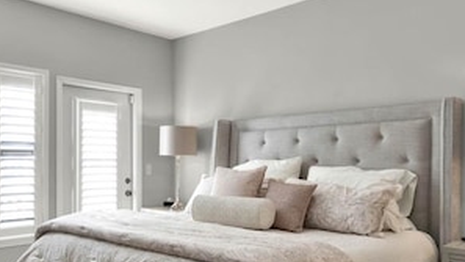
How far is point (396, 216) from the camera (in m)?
2.893
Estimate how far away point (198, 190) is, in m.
3.869
